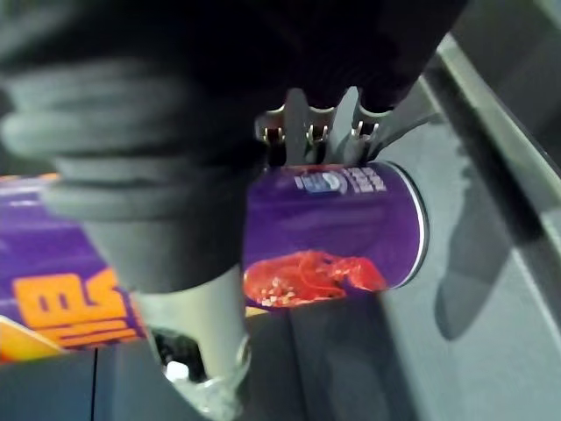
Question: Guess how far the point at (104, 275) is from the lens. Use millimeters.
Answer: 90 millimeters

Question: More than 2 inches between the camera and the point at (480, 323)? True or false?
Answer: true

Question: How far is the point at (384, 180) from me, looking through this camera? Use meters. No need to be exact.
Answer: 0.12 meters

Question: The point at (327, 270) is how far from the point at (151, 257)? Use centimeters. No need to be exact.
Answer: 8 centimeters

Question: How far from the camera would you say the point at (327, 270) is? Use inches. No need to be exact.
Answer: 4 inches

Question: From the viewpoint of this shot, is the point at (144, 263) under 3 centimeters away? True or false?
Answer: false

